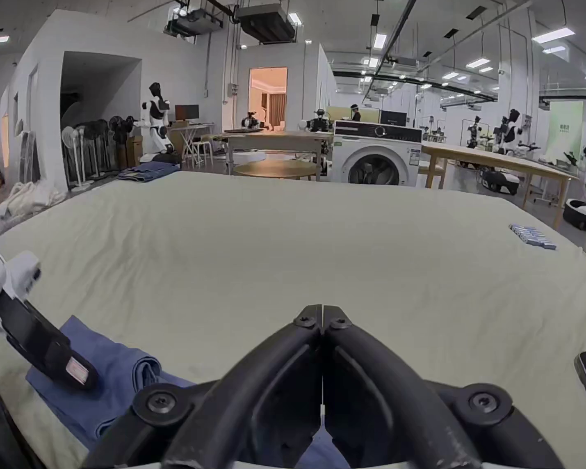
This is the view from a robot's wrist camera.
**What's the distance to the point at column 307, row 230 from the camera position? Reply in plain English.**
Close to 0.56m.

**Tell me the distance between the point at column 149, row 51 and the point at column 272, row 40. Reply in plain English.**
The distance is about 3.14m.

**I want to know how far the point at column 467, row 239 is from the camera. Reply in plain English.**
Around 0.50m.

